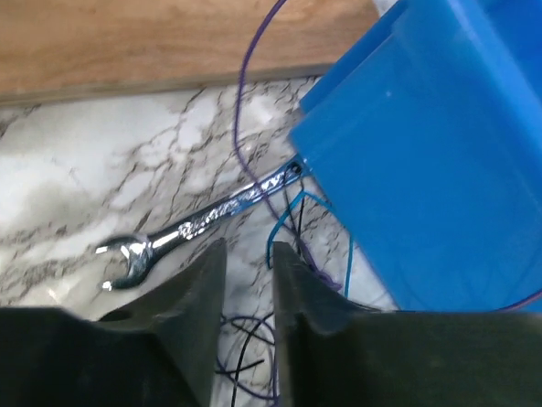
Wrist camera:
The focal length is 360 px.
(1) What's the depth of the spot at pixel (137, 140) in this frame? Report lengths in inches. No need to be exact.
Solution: 7 in
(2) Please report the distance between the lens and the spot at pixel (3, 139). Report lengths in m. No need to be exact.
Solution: 0.15 m
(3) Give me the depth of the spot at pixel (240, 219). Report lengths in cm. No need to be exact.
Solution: 18 cm
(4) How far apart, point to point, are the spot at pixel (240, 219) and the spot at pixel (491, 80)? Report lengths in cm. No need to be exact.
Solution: 12 cm
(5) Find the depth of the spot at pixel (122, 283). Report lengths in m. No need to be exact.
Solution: 0.15 m
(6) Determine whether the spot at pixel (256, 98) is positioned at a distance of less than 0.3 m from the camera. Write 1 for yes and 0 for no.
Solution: 1
